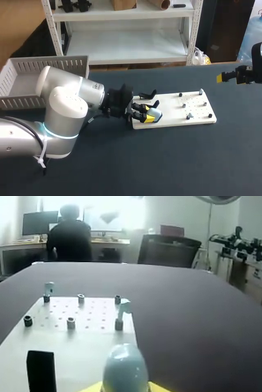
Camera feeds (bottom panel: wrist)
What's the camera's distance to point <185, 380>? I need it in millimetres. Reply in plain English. The estimated depth of point <185, 380> from the camera is 154 mm.
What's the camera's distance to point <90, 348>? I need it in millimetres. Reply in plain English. The estimated depth of point <90, 348> from the camera is 185 mm.
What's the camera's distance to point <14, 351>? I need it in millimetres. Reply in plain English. The estimated depth of point <14, 351> from the camera is 162 mm.
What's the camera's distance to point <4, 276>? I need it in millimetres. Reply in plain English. The estimated depth of point <4, 276> from the camera is 1629 mm.
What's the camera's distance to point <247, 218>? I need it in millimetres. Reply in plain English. The estimated depth of point <247, 218> from the camera is 2222 mm.
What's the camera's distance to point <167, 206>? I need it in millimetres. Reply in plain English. The estimated depth of point <167, 206> from the camera is 2480 mm.
